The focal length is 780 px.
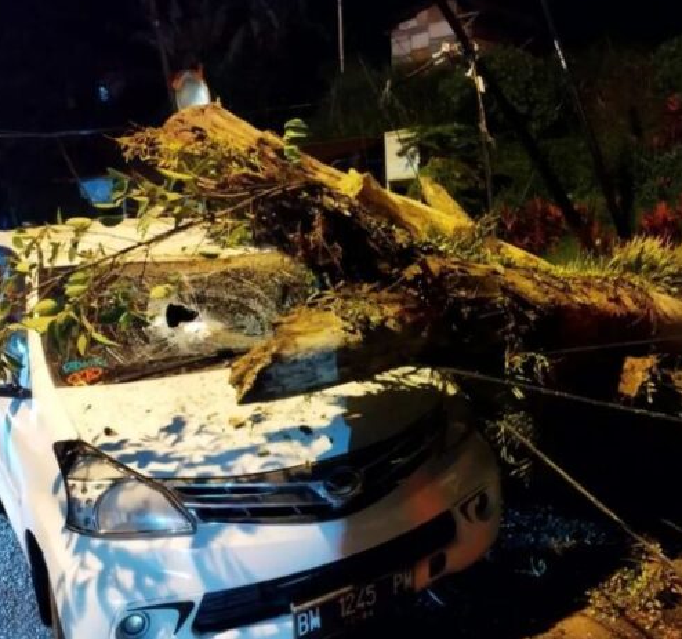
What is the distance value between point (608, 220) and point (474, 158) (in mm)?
2059

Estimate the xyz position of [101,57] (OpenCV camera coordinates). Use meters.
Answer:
(-6.12, -6.71, 20.08)

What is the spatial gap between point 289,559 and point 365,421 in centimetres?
64

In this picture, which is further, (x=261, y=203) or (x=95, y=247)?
(x=95, y=247)

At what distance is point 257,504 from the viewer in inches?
111

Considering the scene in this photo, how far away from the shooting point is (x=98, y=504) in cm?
279

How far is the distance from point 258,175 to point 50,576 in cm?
168

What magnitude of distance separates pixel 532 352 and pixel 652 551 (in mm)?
1113

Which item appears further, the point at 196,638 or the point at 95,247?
the point at 95,247

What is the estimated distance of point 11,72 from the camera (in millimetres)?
18792

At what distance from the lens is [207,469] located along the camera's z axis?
112 inches

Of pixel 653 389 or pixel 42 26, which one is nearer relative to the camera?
pixel 653 389

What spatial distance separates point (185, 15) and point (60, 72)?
346 cm

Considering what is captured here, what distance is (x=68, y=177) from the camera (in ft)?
63.4

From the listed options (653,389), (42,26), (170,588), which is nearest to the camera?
(170,588)

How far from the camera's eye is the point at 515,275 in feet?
10.7

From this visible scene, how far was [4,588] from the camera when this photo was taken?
4.25 meters

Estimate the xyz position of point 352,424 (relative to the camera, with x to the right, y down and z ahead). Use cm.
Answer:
(5, 42, 313)

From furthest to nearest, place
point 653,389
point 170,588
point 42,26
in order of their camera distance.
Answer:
point 42,26
point 653,389
point 170,588

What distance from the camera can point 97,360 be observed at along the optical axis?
3566 mm

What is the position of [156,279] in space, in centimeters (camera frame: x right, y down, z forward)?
(-93, -20, 398)

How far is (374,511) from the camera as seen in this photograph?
2.96 metres

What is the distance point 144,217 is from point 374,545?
1585mm
